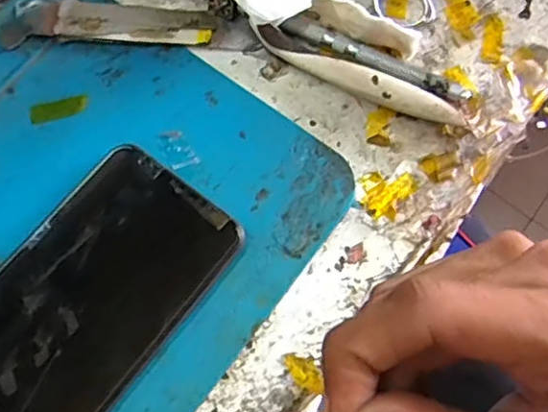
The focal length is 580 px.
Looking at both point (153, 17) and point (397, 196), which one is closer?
point (397, 196)

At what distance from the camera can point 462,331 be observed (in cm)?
12.7

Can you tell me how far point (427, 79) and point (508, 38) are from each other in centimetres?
5.5

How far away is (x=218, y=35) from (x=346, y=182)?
10.0cm

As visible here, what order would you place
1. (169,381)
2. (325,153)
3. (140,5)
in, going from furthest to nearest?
(140,5) > (325,153) > (169,381)

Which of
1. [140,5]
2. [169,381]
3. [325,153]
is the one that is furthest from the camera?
[140,5]

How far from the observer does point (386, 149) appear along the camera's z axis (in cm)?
26.6

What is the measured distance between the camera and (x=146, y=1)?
0.302m

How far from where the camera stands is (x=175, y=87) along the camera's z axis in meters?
0.283

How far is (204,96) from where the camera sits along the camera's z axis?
0.922ft

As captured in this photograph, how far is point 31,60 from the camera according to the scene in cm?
29.3

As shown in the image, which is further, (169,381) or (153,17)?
(153,17)

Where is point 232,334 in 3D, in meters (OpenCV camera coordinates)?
(-0.016, 0.054, 0.247)

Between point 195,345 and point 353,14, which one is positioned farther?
point 353,14

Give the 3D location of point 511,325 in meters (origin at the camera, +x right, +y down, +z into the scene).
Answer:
(0.054, 0.027, 0.127)

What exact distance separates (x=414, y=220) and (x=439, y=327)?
0.429 ft

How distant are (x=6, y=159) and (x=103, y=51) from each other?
6.8 centimetres

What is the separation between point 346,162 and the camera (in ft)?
0.870

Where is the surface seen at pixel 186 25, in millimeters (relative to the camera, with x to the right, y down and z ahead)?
(-42, -89, 290)

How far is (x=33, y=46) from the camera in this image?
0.965ft

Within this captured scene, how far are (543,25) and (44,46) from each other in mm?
249

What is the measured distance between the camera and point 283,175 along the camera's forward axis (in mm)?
266
